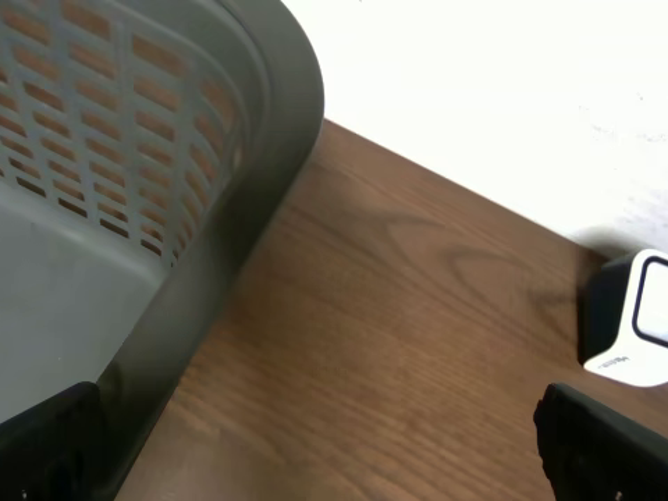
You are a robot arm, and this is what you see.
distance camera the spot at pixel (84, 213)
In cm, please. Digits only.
35.3

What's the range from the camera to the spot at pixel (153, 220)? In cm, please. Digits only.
31.8

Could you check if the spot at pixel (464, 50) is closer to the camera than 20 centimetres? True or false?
false

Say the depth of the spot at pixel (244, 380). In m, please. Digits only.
0.379

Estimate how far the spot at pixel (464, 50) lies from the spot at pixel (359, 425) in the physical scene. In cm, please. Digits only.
34.3

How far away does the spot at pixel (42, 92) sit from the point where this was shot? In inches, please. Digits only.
9.6

